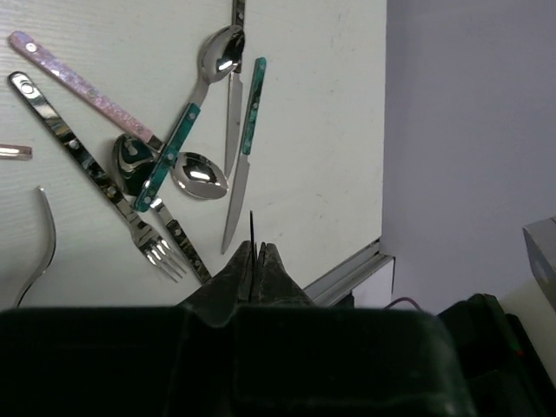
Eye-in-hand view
Input: Give the range difference of point (x=216, y=38) relative to point (x=401, y=370).
a) 303 millimetres
b) 439 millimetres
c) 209 millimetres
d) 636 millimetres
Output: a
Input: Which of point (x=88, y=294) and point (x=208, y=118) is the camera farther from?
a) point (x=208, y=118)
b) point (x=88, y=294)
Output: a
Input: dist point (x=208, y=118) to point (x=401, y=370)?
a) 188 millimetres
b) 358 millimetres
Output: b
Input: Any idea how far point (x=88, y=294) is from point (x=312, y=89)?
a) 378 millimetres
b) 598 millimetres
Output: a
Input: At what distance from the camera does point (x=312, y=89) appear?
a) 484 millimetres
b) 310 millimetres
Output: a
Input: What is the depth value of point (x=467, y=146)?
a) 5487 millimetres
b) 2687 millimetres
c) 644 millimetres
d) 1315 millimetres
Output: c
